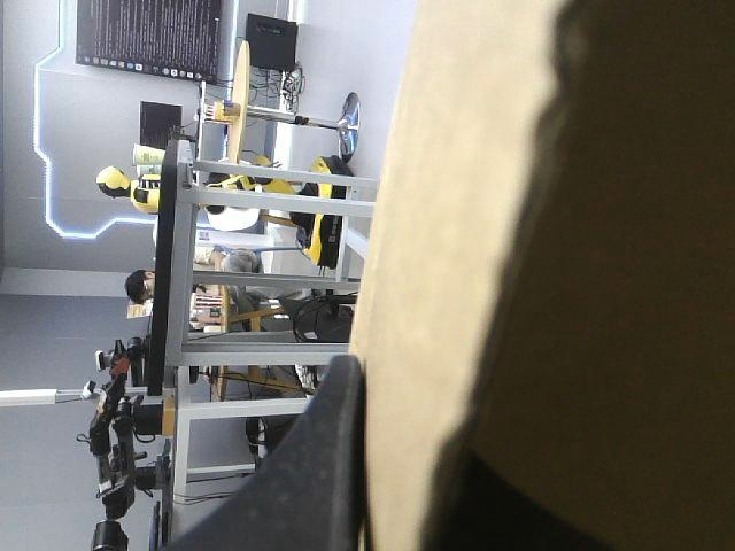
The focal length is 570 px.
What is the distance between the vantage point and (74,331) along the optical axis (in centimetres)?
441.9

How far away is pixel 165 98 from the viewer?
205.96 inches

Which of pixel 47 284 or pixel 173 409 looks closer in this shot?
pixel 173 409

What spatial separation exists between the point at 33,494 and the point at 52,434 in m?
0.452

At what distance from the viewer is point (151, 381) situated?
181.9 centimetres

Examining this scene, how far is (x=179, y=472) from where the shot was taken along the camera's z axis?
198.4 centimetres

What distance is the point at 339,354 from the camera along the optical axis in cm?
201.0

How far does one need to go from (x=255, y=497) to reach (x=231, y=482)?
2.634 metres

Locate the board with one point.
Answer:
[461, 230]

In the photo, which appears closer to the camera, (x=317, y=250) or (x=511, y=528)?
(x=511, y=528)

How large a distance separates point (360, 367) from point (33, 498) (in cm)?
318.9

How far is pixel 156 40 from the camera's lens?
5133 millimetres

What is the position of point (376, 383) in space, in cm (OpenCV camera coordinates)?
(0.2, 2.4, 9.9)

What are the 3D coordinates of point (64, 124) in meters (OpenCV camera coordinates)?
(-2.646, -1.091, 5.095)

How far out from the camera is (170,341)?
184.9cm

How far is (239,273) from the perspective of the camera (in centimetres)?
295.6

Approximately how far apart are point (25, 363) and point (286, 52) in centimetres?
325.4

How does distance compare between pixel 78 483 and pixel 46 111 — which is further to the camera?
pixel 46 111
